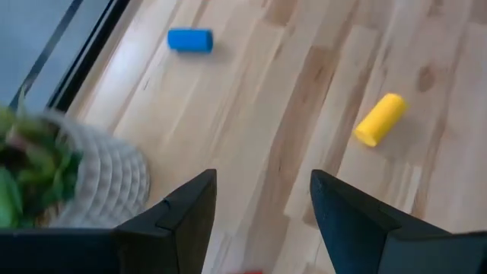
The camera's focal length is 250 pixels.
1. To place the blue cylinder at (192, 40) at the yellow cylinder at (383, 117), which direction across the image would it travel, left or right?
right
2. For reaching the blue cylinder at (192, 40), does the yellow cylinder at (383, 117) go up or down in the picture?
up
